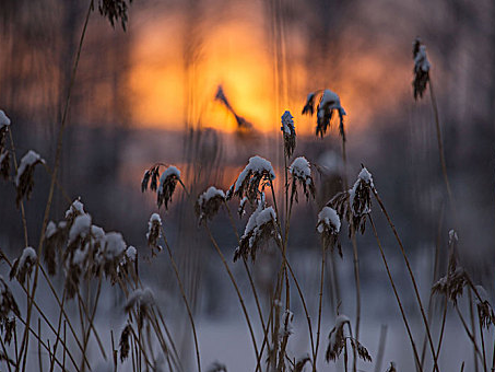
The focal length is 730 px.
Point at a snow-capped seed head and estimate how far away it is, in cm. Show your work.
Position in the image: (420, 69)
Edge pixels: (417, 37), (421, 97)
Size in the image = sqrt((421 - 417)^2 + (97 - 37)^2) = 60 px
Actual size ≈ 13.0 cm
Depth = focal length * actual size / size in the image = 730 * 13.0 / 60 = 158.2 cm
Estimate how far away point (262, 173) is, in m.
1.772
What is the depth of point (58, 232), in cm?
150.0
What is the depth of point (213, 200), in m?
1.787
